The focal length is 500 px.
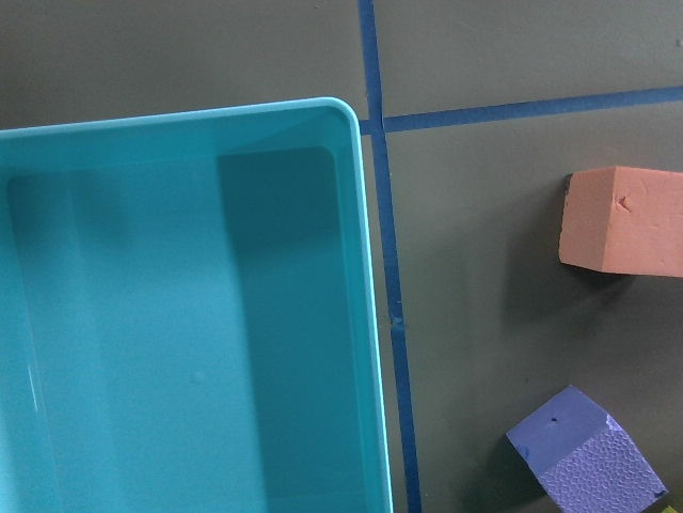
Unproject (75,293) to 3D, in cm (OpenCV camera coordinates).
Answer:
(-18.1, 2.3, 33.6)

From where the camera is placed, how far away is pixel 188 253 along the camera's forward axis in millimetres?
335

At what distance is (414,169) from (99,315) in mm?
236

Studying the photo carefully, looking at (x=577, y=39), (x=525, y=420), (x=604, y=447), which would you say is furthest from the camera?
(x=525, y=420)

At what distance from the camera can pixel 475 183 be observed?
1.104 feet

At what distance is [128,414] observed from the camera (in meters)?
0.347

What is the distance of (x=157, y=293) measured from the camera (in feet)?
1.108

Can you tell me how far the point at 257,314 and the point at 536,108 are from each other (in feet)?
0.767

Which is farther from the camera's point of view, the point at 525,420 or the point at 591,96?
the point at 525,420

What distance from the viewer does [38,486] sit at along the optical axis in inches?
13.65

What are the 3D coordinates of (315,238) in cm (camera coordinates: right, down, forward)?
(-1.8, -1.4, 33.7)

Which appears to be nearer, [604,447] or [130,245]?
[604,447]

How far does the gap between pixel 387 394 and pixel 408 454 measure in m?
0.048

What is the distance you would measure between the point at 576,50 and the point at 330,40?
16.3 cm

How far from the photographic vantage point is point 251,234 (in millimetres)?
335

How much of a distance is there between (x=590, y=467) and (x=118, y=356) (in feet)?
1.028

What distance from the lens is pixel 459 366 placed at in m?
0.352

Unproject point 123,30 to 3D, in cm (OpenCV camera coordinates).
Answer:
(-14.1, -14.7, 31.8)

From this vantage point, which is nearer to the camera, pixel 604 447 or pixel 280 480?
pixel 604 447

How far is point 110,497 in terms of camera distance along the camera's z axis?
13.96 inches

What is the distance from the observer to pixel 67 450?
349mm

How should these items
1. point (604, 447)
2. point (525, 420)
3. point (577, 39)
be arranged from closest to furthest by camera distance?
1. point (604, 447)
2. point (577, 39)
3. point (525, 420)

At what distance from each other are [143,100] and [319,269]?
16.0cm
